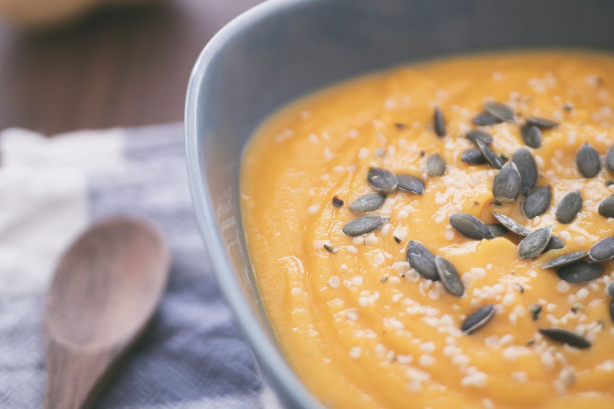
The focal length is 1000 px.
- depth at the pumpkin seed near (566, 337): 22.7 cm
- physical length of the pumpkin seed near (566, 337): 1.3 cm
